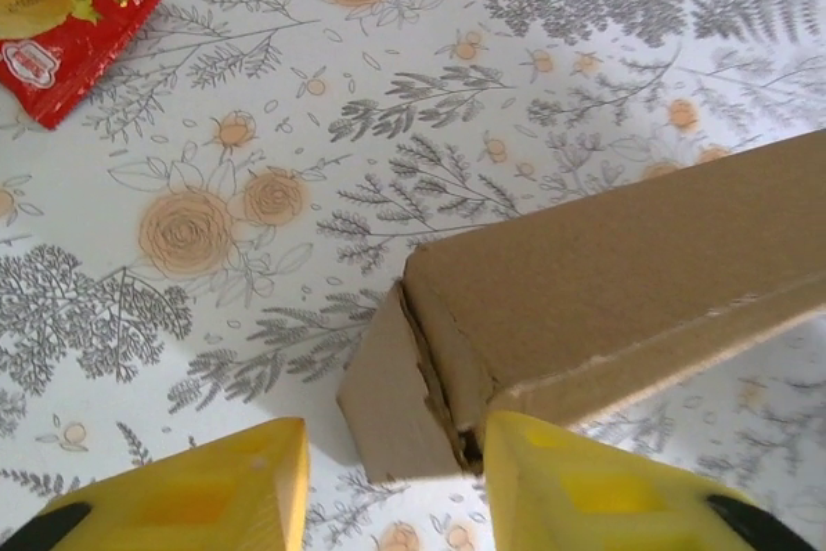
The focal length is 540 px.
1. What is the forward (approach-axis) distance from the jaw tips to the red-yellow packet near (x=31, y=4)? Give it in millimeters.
approx. 192mm
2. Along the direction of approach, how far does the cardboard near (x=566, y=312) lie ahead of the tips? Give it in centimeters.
approx. 2.4cm
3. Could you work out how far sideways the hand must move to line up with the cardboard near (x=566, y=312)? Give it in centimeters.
right: 3.5cm
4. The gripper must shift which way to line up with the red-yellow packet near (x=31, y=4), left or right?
left
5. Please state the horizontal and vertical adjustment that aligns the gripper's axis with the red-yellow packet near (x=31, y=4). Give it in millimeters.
left: 163mm, up: 64mm
